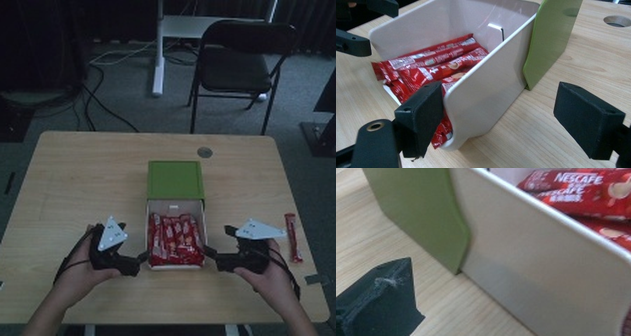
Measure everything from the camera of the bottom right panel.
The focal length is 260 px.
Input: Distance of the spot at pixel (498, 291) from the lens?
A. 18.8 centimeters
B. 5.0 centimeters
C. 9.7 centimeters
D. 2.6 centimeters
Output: A
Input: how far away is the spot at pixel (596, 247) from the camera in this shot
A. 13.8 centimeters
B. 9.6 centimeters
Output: B
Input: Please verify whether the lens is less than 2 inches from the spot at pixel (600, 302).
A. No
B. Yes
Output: A
